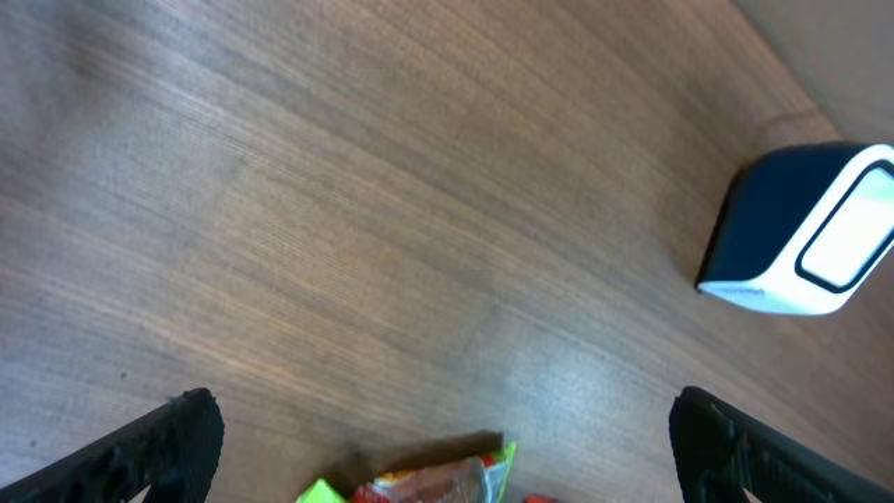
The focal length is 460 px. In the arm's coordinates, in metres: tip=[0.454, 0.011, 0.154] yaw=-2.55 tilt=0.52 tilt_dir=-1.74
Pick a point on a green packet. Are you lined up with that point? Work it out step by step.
Green packet: pixel (492, 479)
Going straight down, the gripper lands at: (334, 287)
Error right in the picture ≈ 0.091 m
Error up in the picture ≈ -0.121 m
Picture right, in the arm's axes = (cos(yaw), sin(yaw)) = (cos(-2.55), sin(-2.55)) = (-0.830, -0.558)
Picture up, in the arm's axes = (-sin(yaw), cos(yaw)) = (0.558, -0.830)
Move = error right × picture right + error up × picture up = 0.091 × (-0.830, -0.558) + (-0.121) × (0.558, -0.830) = (-0.143, 0.050) m
New position = tip + move = (0.454, 0.011) + (-0.143, 0.050) = (0.311, 0.061) m
Length of the move = √((-0.143)² + 0.050²) = 0.151 m
Lined up (within 0.02 m)? 0.151 ≥ 0.02, so no
